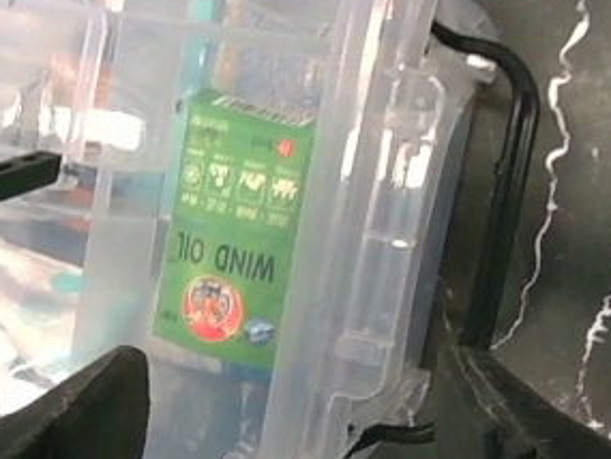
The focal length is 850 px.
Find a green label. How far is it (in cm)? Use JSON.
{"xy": [245, 153], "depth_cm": 18.6}
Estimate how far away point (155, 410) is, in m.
0.202
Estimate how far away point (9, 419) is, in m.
0.106
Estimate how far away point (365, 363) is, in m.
0.187
